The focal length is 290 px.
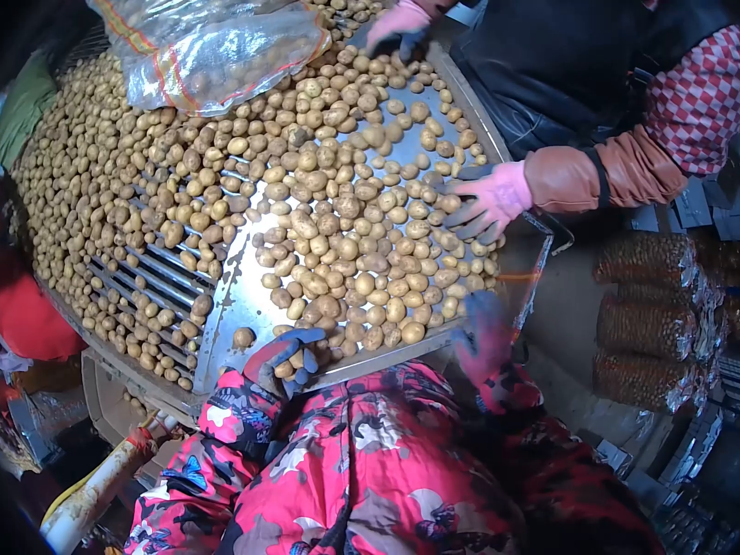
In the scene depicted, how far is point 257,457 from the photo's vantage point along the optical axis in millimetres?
311

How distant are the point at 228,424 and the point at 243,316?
0.694 ft

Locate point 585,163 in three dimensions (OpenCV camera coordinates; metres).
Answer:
(0.296, -0.162, 0.289)

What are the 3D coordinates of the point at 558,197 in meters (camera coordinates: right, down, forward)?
(0.266, -0.117, 0.329)

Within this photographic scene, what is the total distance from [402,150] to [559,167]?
0.900 ft

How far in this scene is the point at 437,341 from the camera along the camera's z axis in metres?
0.442

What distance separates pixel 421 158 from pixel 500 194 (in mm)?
151

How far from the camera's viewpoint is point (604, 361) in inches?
47.37

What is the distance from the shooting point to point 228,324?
0.456 m

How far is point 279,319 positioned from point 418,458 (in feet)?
1.113

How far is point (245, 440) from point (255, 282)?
25.7 cm

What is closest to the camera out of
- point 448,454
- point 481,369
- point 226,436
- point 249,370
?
point 448,454

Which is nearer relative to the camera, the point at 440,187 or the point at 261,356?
the point at 261,356

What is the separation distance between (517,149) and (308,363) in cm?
49.8

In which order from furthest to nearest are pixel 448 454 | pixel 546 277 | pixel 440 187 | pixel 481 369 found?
pixel 546 277, pixel 440 187, pixel 481 369, pixel 448 454

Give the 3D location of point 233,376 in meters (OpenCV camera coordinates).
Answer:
(-0.178, 0.126, 0.321)

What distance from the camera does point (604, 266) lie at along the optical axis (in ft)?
3.820

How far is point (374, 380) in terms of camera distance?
1.617ft

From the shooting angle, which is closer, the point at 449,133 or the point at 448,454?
the point at 448,454

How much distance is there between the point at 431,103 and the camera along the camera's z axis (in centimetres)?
46.9

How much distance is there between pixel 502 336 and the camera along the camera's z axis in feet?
1.325

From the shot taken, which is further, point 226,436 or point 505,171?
point 505,171

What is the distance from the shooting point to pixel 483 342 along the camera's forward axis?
1.289 ft
